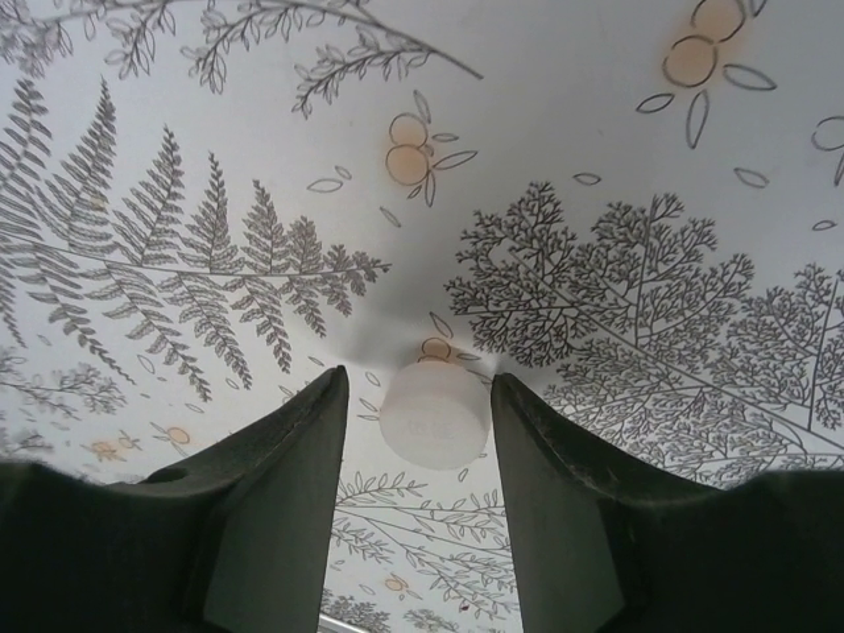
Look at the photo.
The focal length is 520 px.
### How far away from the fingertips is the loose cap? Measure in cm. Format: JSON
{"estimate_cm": 1.1}

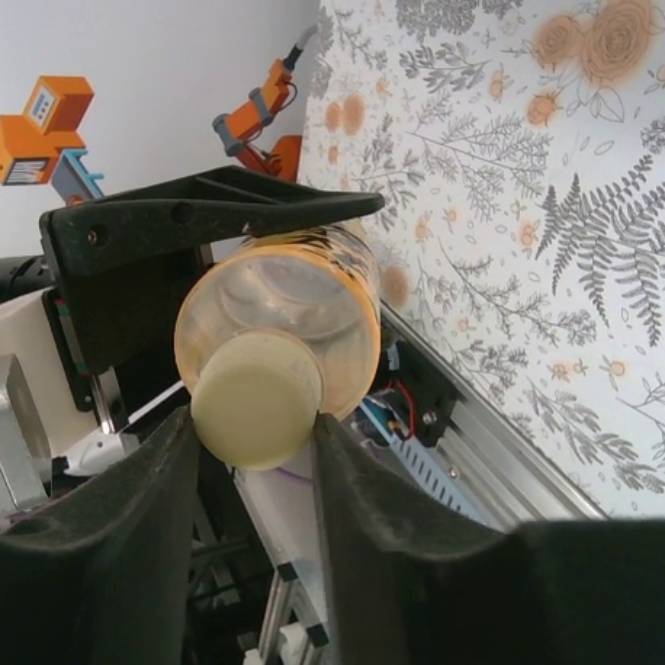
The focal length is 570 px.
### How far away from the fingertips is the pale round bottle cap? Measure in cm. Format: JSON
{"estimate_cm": 1.2}

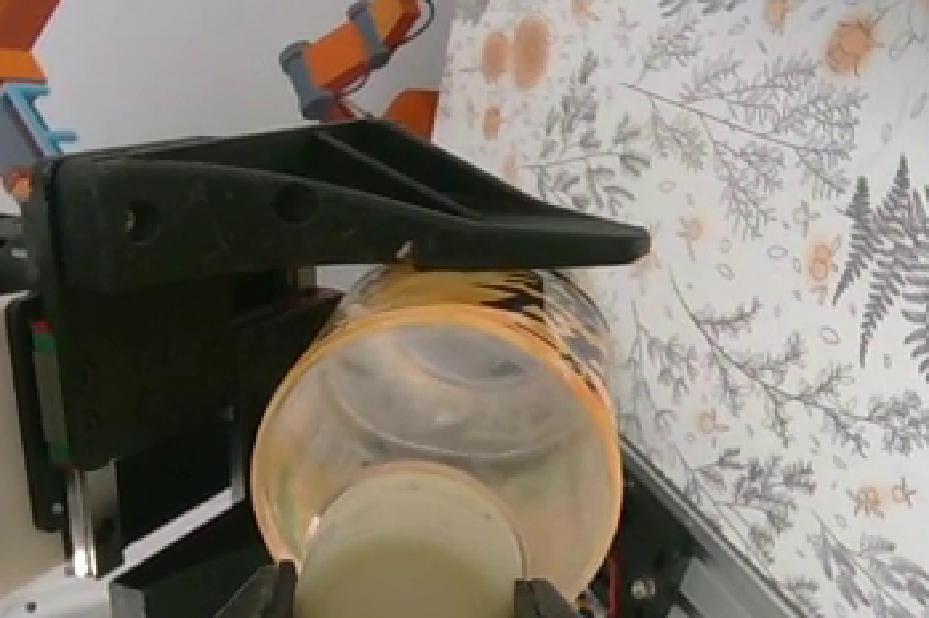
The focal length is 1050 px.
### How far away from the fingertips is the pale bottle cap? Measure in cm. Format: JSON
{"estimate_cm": 2.2}

